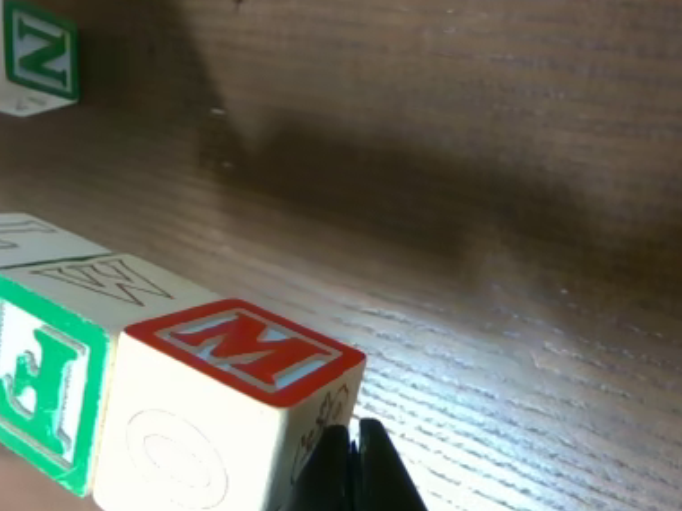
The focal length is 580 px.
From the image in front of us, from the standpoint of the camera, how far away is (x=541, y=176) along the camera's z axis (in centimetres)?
14.3

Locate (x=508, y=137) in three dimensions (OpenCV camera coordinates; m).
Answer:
(0.042, -0.030, 0.146)

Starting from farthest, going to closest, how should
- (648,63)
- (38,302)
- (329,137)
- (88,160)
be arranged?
(88,160) → (329,137) → (648,63) → (38,302)

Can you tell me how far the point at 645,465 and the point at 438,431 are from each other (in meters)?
0.05

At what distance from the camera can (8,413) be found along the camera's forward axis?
104 millimetres

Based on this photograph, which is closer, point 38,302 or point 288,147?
point 38,302

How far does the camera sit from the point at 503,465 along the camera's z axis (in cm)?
14.7

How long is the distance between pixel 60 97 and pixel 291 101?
9.2 centimetres

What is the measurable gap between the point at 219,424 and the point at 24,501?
19.1 centimetres

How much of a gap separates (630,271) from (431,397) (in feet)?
0.19

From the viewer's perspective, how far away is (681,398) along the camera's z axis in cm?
13.0

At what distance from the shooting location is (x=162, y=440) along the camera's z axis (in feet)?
0.29

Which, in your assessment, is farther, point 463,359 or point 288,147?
point 288,147

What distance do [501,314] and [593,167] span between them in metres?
0.04

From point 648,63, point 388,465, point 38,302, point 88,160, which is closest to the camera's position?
point 388,465

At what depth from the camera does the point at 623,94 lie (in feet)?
0.44

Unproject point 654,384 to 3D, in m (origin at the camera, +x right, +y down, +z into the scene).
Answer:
(0.071, 0.029, 0.132)

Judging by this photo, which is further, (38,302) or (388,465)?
(38,302)

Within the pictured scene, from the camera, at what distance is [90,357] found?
0.09 meters

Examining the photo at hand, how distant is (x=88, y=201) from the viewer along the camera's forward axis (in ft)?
0.69

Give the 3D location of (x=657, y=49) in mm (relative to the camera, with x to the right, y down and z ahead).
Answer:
(72, -47, 132)

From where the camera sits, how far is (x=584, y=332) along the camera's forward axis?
13.9 cm

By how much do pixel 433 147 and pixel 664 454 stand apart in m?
0.09
